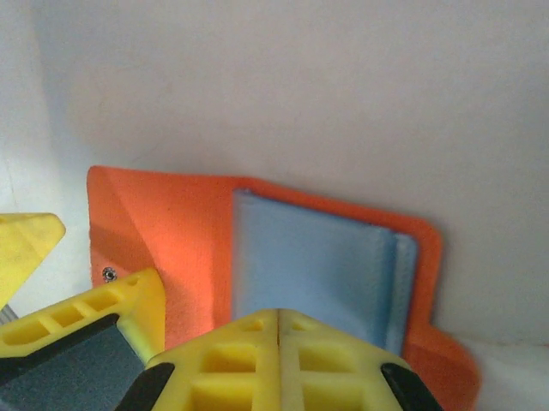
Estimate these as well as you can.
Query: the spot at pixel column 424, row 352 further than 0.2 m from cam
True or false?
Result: False.
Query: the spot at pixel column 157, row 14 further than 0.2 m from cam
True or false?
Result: False.
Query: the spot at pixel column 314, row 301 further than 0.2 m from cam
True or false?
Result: False.
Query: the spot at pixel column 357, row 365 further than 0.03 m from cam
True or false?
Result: True.
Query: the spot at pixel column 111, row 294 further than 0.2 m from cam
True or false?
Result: False.
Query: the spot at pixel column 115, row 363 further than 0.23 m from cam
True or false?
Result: False.
